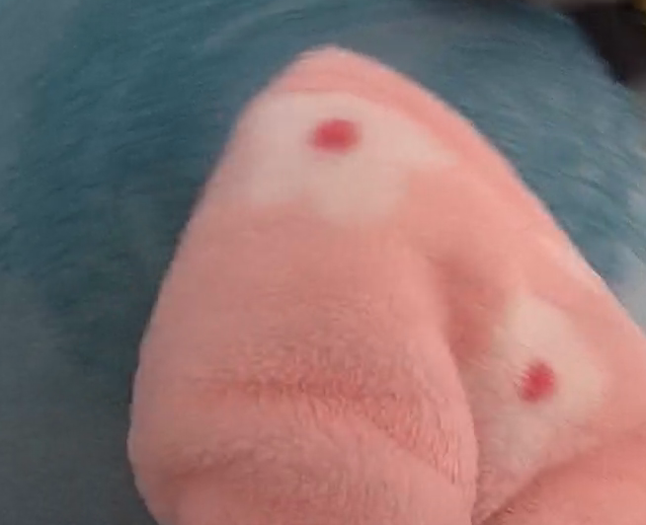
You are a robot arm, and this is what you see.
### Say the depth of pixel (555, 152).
Approx. 261 millimeters

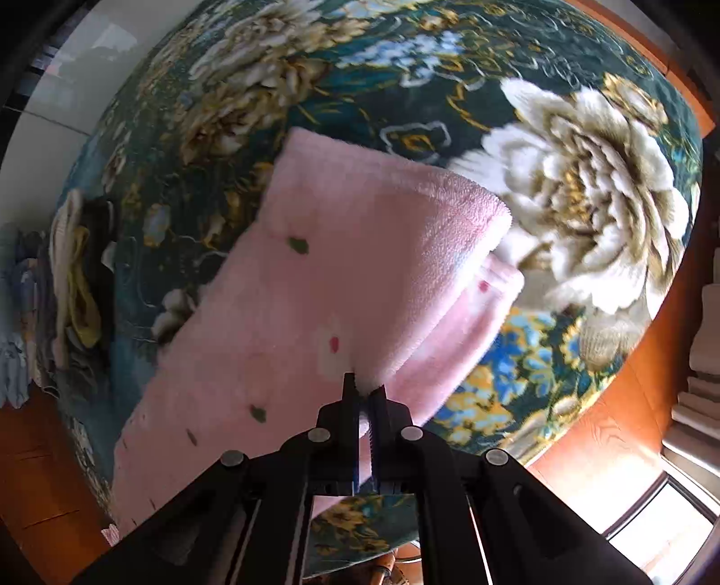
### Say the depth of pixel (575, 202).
Approx. 151 millimeters

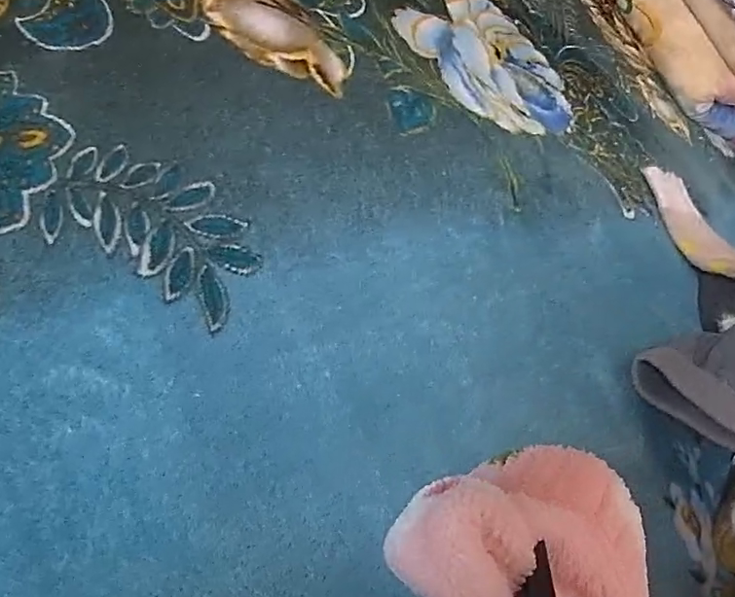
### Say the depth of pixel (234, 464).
Approx. 205 millimeters

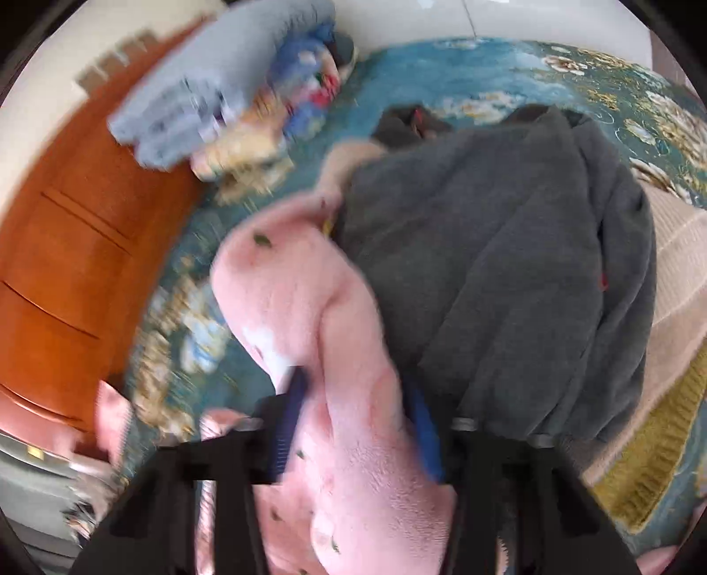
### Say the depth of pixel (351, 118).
Approx. 632 millimeters

